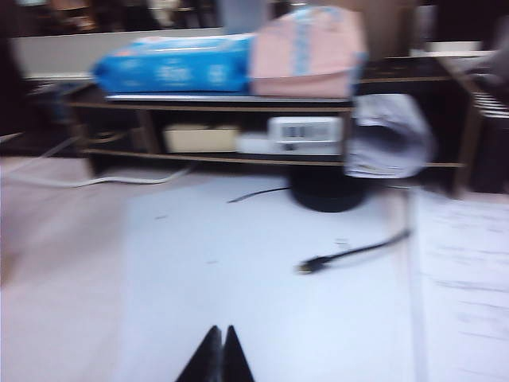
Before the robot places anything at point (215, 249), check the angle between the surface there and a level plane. 1°
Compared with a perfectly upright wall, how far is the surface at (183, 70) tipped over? 11°
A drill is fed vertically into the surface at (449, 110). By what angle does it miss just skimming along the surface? 2°
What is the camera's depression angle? 31°
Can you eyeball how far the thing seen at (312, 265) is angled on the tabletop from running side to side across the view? 21°
